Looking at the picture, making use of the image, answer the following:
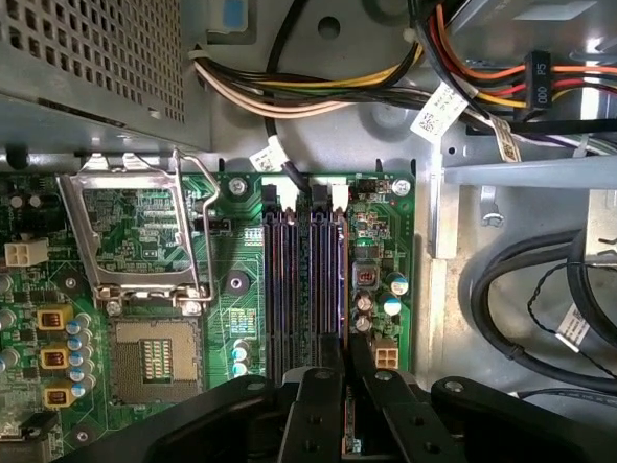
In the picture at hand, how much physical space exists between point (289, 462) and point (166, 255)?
130 millimetres

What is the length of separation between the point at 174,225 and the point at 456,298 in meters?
0.140

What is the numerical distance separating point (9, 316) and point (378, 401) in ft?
0.578

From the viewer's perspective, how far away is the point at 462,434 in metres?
0.102

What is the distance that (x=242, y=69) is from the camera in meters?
0.185

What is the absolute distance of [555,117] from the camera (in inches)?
7.29

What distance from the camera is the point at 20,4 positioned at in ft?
0.209

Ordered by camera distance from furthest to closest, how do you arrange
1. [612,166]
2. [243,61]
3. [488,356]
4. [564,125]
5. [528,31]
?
[488,356]
[243,61]
[564,125]
[528,31]
[612,166]

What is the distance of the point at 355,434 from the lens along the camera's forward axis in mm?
126

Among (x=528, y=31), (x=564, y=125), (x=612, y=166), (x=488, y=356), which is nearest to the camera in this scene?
(x=612, y=166)

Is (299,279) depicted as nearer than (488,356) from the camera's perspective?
Yes

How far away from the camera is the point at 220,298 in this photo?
0.189 m

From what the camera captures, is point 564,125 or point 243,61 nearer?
point 564,125

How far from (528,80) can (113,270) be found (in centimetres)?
18.9

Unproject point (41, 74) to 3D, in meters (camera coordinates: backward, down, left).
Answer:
(-0.068, -0.026, 0.044)

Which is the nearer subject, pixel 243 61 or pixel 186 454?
pixel 186 454

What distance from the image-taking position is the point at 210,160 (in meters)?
0.191

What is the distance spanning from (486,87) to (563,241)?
84 mm

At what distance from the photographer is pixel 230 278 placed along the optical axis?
0.187 meters

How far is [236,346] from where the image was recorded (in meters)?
0.190

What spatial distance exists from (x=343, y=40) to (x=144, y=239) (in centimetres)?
12.6

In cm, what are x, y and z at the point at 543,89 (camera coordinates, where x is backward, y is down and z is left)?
(-15.3, -5.4, -8.9)

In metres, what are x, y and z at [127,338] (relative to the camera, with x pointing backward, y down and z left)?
(-0.189, 0.049, 0.083)
